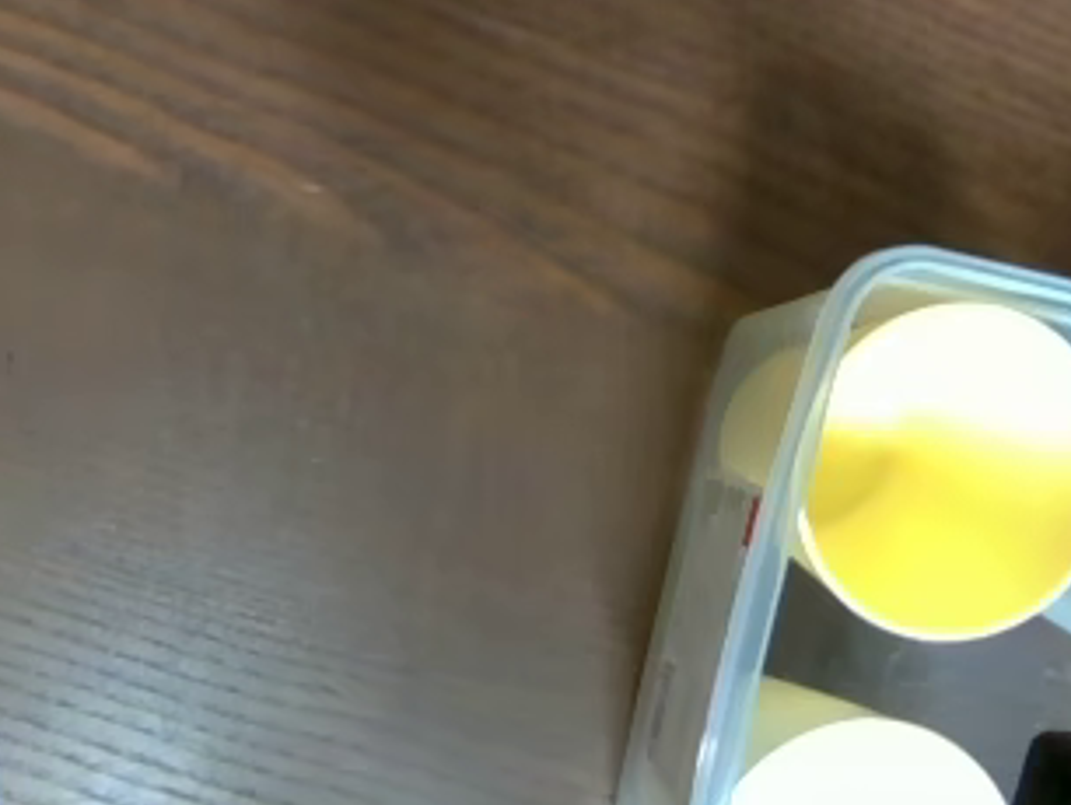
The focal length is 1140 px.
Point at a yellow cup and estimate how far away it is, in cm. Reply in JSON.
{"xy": [964, 460], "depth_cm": 30.2}
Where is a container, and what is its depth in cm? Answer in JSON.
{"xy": [1020, 684], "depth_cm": 35.3}
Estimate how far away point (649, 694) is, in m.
0.33
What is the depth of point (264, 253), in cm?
31.9
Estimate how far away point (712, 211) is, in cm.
33.6
